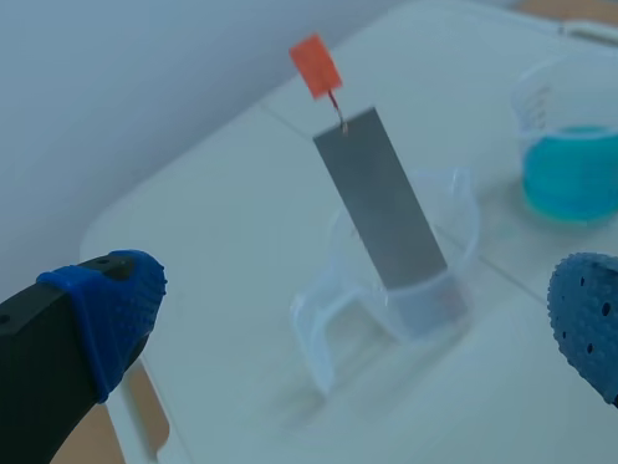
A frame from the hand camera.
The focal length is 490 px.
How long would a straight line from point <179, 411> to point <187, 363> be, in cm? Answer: About 4.0 centimeters, straight-line.
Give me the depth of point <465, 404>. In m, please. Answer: Maybe 0.300 meters.
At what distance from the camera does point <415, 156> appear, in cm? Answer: I'd say 46.6 centimeters.
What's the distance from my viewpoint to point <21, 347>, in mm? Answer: It's roughly 73 millimeters from the lens.
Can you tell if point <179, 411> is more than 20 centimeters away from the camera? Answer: Yes.
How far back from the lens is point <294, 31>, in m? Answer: Estimated at 0.760 meters.
